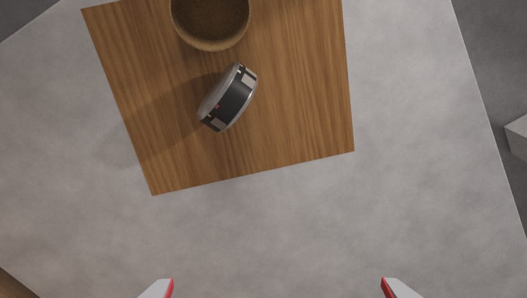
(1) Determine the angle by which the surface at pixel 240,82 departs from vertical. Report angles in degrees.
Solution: 46°
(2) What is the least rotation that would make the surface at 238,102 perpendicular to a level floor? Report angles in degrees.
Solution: 73°
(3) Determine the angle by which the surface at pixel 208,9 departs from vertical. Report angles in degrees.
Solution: 90°
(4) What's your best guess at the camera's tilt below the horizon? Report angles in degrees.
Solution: 65°
